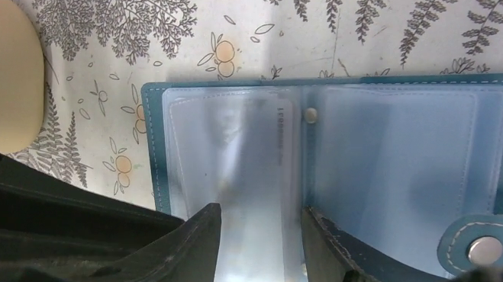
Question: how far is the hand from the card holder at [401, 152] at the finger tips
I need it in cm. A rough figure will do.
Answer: Looks like 6 cm.

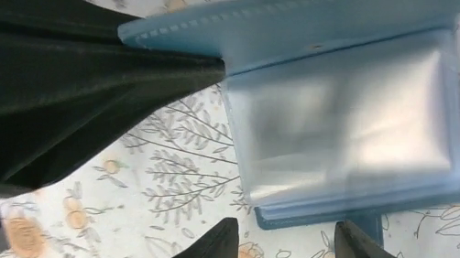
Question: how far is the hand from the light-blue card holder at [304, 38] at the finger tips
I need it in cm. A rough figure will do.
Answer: Looks like 7 cm.

